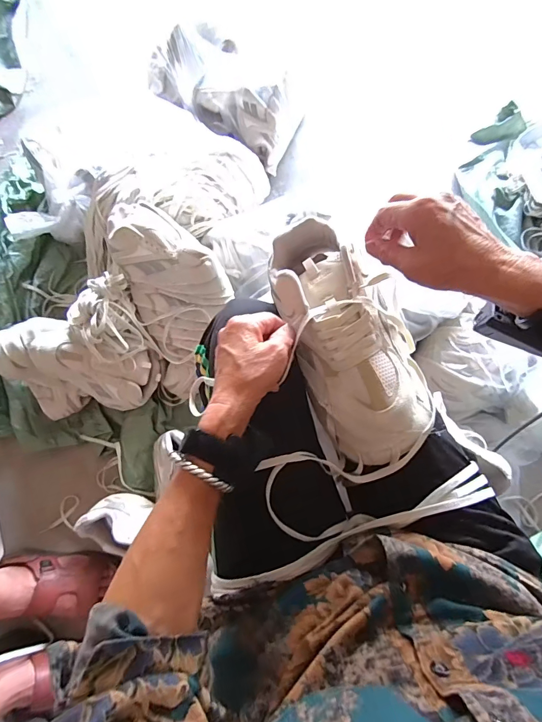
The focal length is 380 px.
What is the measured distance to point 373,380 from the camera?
1.178 feet

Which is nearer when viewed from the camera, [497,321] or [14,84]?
[497,321]

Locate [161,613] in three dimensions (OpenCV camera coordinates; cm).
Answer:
(-7.2, 16.7, 25.2)

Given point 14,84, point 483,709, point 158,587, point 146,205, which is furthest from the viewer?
point 14,84

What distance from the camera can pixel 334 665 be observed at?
28.0 cm

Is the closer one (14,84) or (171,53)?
(171,53)

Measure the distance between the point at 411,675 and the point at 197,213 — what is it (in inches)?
32.60

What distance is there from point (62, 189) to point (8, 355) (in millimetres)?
416

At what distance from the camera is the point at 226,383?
30.8cm

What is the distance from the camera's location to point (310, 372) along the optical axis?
41.2 cm

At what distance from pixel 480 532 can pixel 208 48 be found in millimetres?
1195

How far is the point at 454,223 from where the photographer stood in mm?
287

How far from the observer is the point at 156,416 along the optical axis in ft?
2.76

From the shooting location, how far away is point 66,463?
0.86 meters

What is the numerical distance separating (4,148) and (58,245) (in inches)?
18.91

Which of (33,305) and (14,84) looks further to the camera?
(14,84)

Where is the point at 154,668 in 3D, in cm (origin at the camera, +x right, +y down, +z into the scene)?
(-7.0, 18.4, 22.9)

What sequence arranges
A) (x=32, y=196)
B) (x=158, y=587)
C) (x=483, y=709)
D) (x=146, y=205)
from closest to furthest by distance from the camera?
(x=483, y=709), (x=158, y=587), (x=146, y=205), (x=32, y=196)

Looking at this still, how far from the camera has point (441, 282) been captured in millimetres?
298

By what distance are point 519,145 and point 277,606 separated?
1148mm

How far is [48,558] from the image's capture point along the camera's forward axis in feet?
2.48

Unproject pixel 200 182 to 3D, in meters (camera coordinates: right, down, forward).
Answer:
(-0.155, -0.397, 0.848)

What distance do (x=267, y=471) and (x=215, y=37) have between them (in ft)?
3.66
